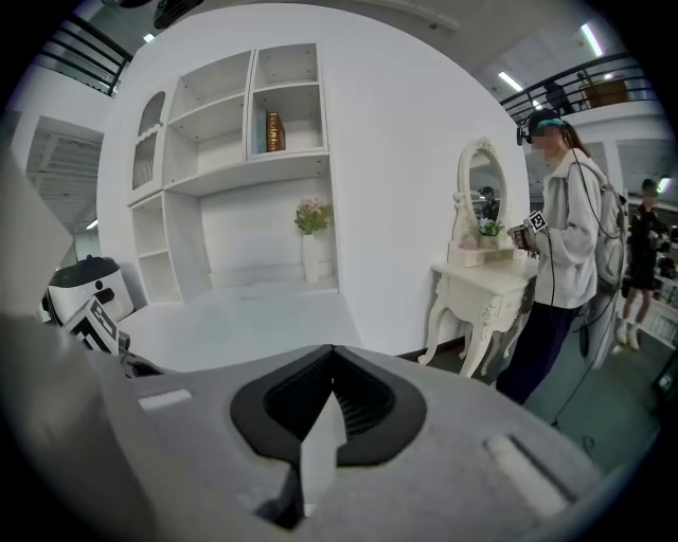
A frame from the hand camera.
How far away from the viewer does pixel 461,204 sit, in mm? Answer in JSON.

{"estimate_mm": 805}

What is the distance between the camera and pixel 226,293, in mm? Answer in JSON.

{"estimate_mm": 660}

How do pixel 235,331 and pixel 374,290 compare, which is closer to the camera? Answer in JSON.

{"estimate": "pixel 235,331"}

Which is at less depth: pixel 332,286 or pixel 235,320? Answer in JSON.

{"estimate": "pixel 235,320"}

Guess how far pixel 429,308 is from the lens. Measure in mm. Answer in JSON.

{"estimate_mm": 993}

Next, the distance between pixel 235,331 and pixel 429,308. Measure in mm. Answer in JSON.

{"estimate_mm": 1105}

